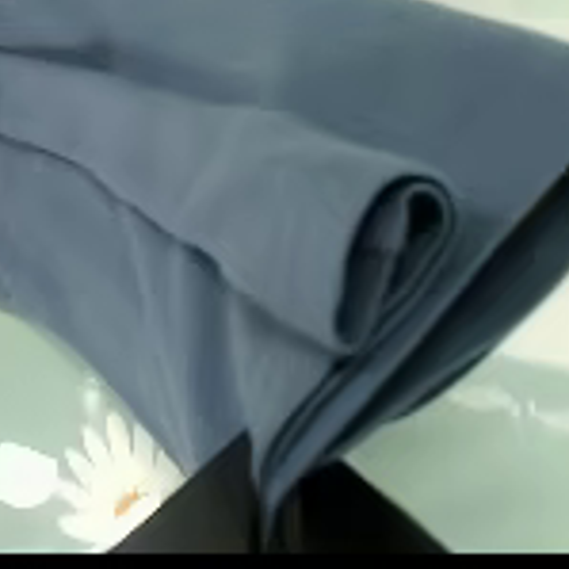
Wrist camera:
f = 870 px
### distance from camera to the spot at pixel column 528, row 379 (centimeters)? Tell me briefly.
Depth: 32.8 centimeters.

### What is the depth value of the spot at pixel column 563, row 288 (centimeters)? Answer in a sentence.
The camera is 31.2 centimeters from the spot at pixel column 563, row 288.

### Quick check: how far is the spot at pixel column 521, row 372 from the spot at pixel column 563, row 456 (centimeters)? Answer in a sentence.
It's about 3.4 centimeters.

### What's the length of the vector from the spot at pixel column 563, row 36 to the spot at pixel column 528, row 379 (centimeters)? Tell me briefly.
roughly 12.3 centimeters

